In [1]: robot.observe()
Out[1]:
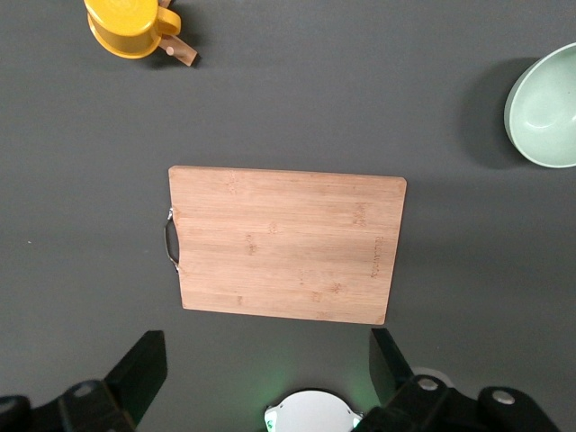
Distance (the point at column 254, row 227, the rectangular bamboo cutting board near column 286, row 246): 5.5 cm
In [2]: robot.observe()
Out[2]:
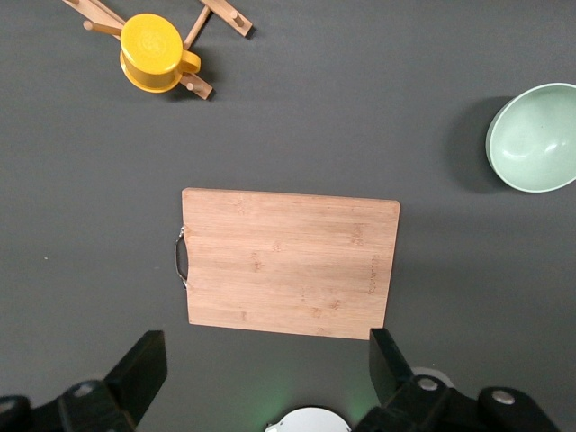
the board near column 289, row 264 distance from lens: 55.5 cm
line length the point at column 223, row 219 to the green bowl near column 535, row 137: 46.3 cm
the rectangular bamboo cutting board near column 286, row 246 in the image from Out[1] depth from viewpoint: 51.9 cm
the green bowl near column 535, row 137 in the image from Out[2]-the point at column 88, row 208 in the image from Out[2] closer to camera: The green bowl near column 535, row 137 in the image from Out[2]
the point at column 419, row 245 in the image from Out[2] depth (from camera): 54.1 cm
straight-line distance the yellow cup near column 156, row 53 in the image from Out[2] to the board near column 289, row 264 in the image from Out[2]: 34.2 cm
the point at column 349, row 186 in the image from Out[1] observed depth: 47.8 cm
